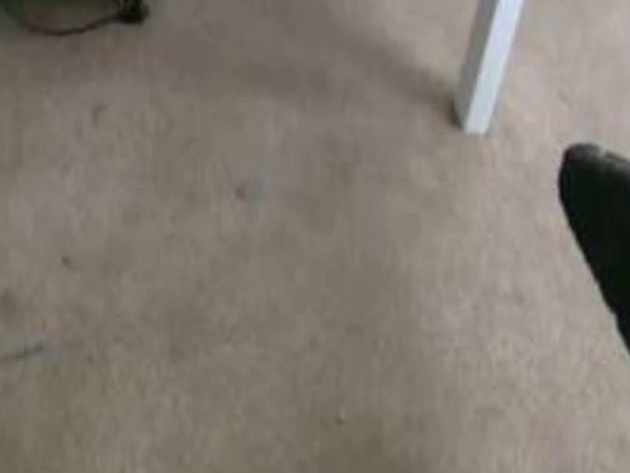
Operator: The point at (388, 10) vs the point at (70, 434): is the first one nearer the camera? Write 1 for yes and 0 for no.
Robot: 0
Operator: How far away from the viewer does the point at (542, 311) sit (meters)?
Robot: about 0.796 meters
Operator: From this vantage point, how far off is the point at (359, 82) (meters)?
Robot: about 0.981 meters
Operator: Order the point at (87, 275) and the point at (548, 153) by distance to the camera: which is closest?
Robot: the point at (87, 275)
